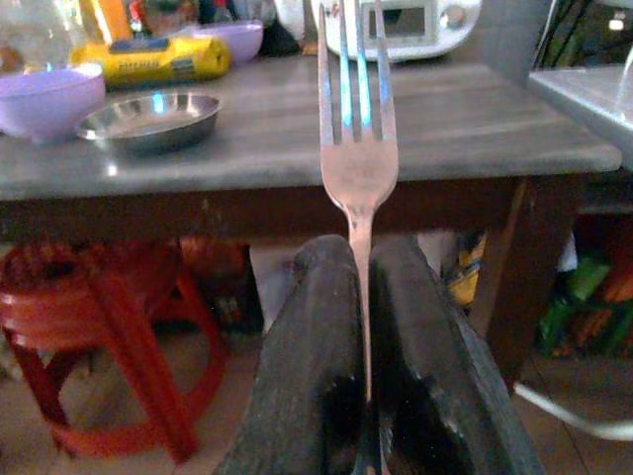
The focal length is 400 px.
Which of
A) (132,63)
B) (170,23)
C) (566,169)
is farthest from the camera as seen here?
(170,23)

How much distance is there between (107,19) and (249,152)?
0.569 meters

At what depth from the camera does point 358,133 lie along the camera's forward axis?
12.7 cm

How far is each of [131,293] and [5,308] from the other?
0.653ft

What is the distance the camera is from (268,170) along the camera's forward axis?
363mm

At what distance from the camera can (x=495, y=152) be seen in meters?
0.352

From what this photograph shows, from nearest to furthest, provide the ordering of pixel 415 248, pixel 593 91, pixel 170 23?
pixel 415 248
pixel 593 91
pixel 170 23

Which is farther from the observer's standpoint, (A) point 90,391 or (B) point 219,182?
(A) point 90,391

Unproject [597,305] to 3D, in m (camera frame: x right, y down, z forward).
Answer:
(0.597, 0.162, 0.852)

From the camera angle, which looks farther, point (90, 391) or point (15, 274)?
point (90, 391)

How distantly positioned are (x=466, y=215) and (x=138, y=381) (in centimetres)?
65.3

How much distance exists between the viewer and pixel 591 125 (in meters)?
0.457

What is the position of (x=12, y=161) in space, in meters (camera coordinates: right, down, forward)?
(-0.326, -0.072, 0.426)

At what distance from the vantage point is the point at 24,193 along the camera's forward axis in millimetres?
384

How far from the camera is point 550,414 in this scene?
0.884m

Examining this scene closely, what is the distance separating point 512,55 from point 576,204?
2.269ft

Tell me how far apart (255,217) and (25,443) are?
93.4cm

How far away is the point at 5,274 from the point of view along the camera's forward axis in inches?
26.99

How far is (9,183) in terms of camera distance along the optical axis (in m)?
0.385

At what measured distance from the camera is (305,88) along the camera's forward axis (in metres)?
0.589

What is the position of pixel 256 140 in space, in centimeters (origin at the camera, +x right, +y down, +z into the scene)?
(-6.5, -9.4, 42.3)

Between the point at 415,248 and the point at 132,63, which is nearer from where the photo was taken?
the point at 415,248

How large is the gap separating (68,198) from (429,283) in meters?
0.408
